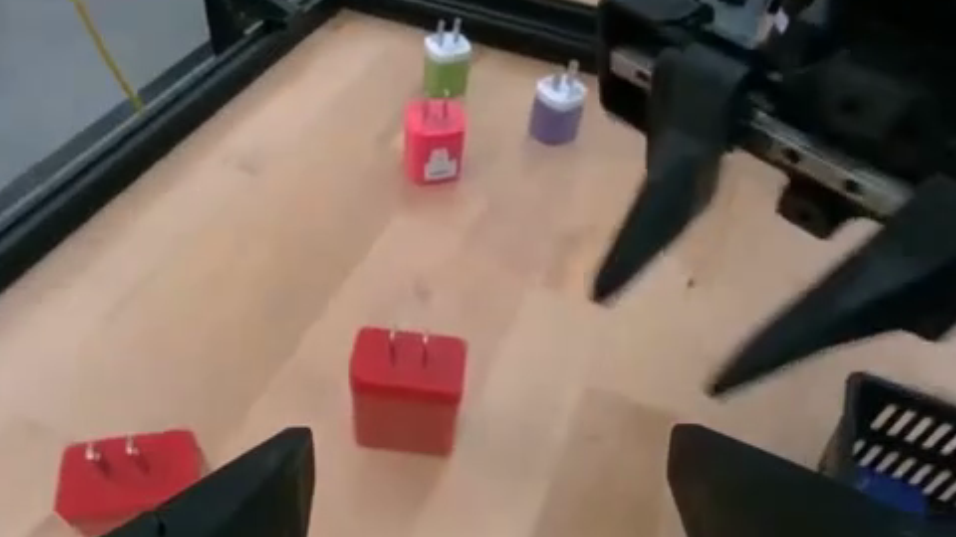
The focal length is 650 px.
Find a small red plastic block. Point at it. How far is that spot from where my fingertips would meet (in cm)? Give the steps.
Where the fingertips would meet: at (489, 447), depth ≈ 11.0 cm
Small red plastic block: at (405, 366), depth ≈ 25.6 cm
Forward = object depth − fingertip depth = 25.6 − 11.0 = 14.6 cm
Right of the fingertips ≈ -2.0 cm
Down from the fingertips ≈ -0.6 cm
Distance = √(forward² + right² + down²) = √(14.6² + (-2.0)² + (-0.6)²) = 14.7 cm
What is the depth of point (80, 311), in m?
0.336
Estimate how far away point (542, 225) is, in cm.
39.0
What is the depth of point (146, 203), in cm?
38.8
